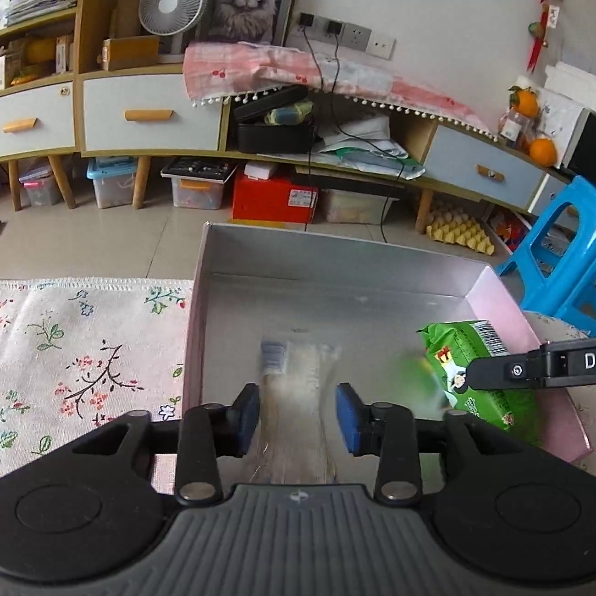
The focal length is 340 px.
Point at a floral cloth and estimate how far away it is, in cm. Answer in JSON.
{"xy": [217, 71], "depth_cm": 61.5}
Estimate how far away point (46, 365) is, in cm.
16.8
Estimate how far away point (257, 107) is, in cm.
68.3
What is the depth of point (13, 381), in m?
0.153
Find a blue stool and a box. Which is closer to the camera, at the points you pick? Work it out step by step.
Blue stool: at (551, 288), depth ~ 71.6 cm
Box: at (276, 199), depth ~ 88.2 cm
Comparison: 71.6 < 88.2
Closer to the camera: blue stool
